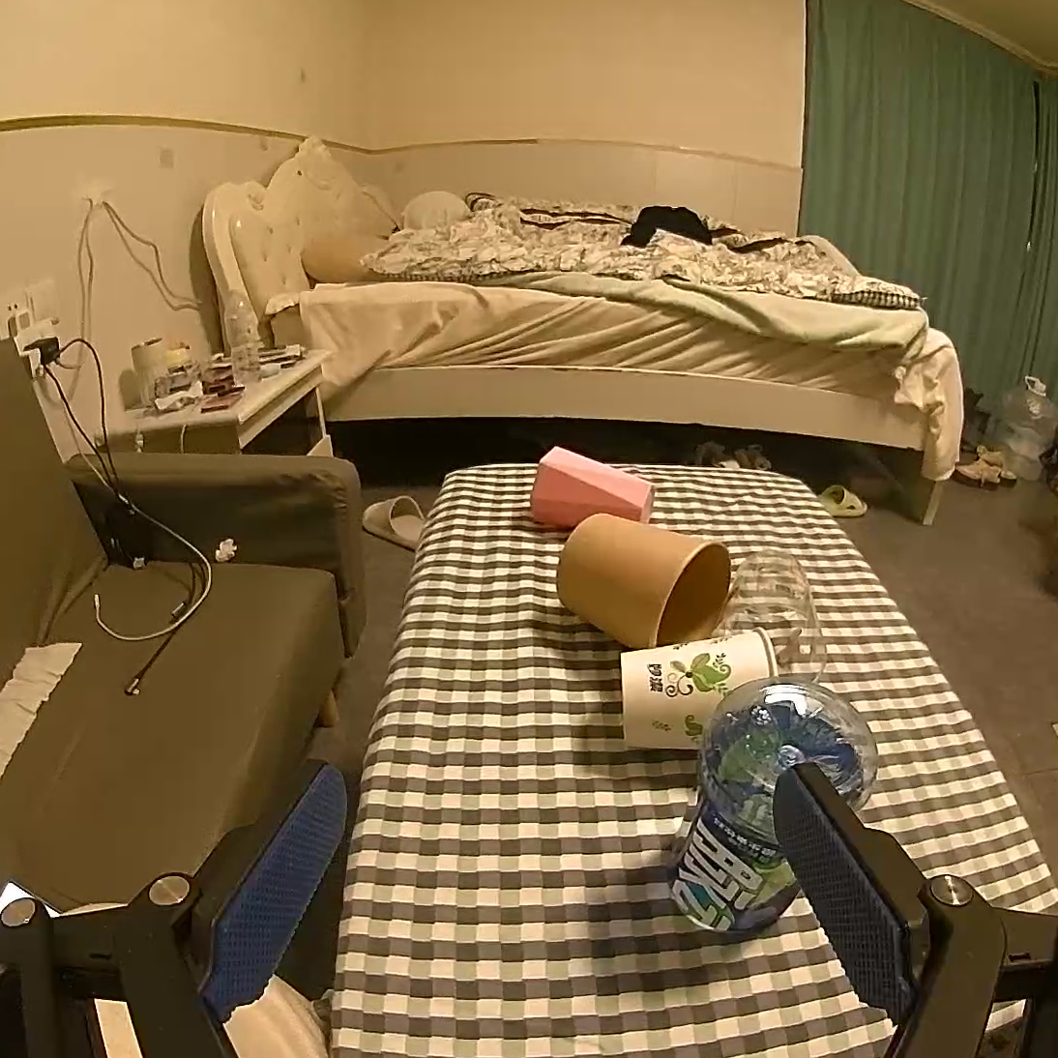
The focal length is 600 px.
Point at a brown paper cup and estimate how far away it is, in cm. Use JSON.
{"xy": [653, 587], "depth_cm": 34.0}
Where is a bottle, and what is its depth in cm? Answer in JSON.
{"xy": [733, 880], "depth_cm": 21.3}
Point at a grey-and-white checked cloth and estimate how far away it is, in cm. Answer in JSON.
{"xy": [529, 1007], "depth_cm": 21.3}
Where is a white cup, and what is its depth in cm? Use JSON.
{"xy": [674, 688], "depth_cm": 30.0}
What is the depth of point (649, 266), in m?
1.380
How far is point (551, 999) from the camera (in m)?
0.216
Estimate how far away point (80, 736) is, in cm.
53.7
